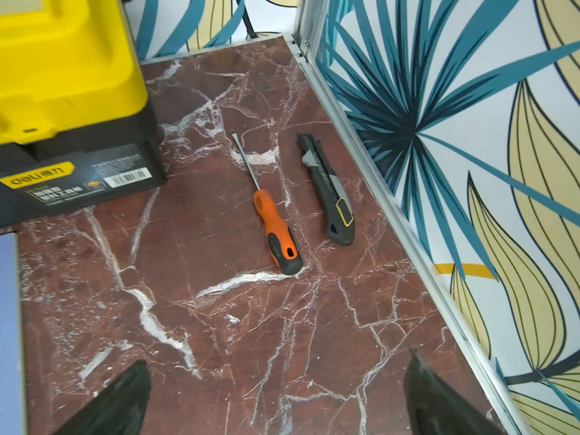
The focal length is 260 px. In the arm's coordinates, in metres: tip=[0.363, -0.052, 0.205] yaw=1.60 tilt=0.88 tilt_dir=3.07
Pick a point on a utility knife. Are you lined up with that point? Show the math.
Utility knife: at (329, 189)
Spot straight below the gripper: (255, 356)
Gap right in the picture ≈ 0.085 m
Gap up in the picture ≈ 0.180 m
Picture right, in the arm's axes = (cos(yaw), sin(yaw)) = (cos(1.60), sin(1.60)) = (-0.029, 1.000)
Picture up, in the arm's axes = (-sin(yaw), cos(yaw)) = (-1.000, -0.029)
Move = gap right * picture right + gap up * picture up = 0.085 * (-0.029, 1.000) + 0.180 * (-1.000, -0.029) = (-0.182, 0.080) m
Target = tip + move = (0.363, -0.052) + (-0.182, 0.080) = (0.181, 0.028) m
Distance to move = sqrt((-0.182)^2 + 0.080^2) = 0.199 m
Lined up (within 0.02 m)? 0.199 >= 0.02, so no
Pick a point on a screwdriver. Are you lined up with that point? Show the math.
Screwdriver: at (272, 223)
Spot straight below the gripper: (255, 356)
Gap right in the picture ≈ 0.013 m
Gap up in the picture ≈ 0.129 m
Picture right, in the arm's axes = (cos(yaw), sin(yaw)) = (cos(1.60), sin(1.60)) = (-0.029, 1.000)
Picture up, in the arm's axes = (-sin(yaw), cos(yaw)) = (-1.000, -0.029)
Move = gap right * picture right + gap up * picture up = 0.013 * (-0.029, 1.000) + 0.129 * (-1.000, -0.029) = (-0.129, 0.009) m
Target = tip + move = (0.363, -0.052) + (-0.129, 0.009) = (0.234, -0.043) m
Distance to move = sqrt((-0.129)^2 + 0.009^2) = 0.129 m
Lined up (within 0.02 m)? 0.129 >= 0.02, so no
